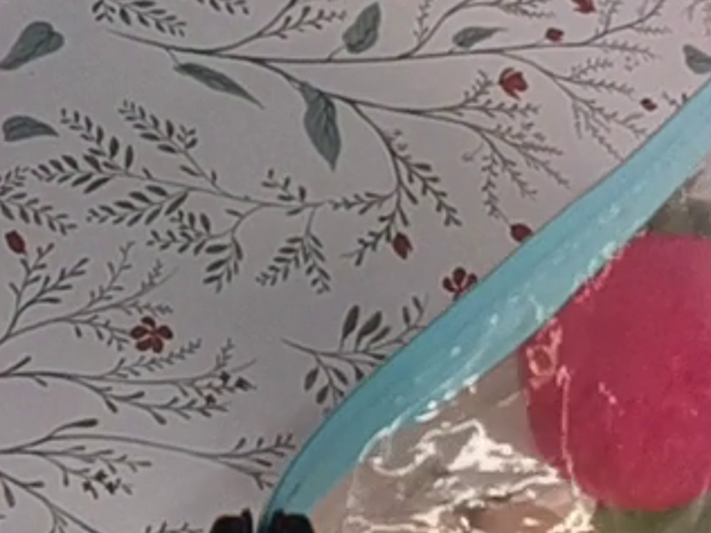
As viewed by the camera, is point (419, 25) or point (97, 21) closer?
point (97, 21)

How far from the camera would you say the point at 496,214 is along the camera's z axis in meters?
0.333

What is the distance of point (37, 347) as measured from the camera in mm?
268

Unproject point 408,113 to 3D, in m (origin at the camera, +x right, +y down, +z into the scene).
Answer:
(0.024, -0.067, 0.334)

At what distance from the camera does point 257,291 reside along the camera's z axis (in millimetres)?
297

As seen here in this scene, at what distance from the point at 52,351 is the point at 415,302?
14.4 centimetres

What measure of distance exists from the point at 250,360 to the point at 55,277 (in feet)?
0.266

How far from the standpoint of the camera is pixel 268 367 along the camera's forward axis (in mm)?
291

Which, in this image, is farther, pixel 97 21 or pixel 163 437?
pixel 97 21

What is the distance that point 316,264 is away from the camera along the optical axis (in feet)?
1.003

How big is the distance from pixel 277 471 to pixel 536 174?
0.569 feet

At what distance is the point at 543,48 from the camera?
36.4cm

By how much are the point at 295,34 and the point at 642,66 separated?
18.7cm

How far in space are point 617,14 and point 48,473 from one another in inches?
13.88

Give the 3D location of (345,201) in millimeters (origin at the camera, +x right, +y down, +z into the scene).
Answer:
(-4, -27, 316)

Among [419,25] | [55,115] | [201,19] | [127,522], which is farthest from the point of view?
[419,25]

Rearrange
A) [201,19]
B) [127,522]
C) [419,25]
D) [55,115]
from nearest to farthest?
1. [127,522]
2. [55,115]
3. [201,19]
4. [419,25]

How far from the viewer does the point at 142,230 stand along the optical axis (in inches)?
11.43

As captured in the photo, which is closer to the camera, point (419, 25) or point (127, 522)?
point (127, 522)

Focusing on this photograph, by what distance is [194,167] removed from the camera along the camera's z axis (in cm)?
30.2

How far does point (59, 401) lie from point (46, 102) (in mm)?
122

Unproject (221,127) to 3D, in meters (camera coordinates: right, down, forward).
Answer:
(-0.055, -0.057, 0.309)

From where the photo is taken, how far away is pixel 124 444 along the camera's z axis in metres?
0.269
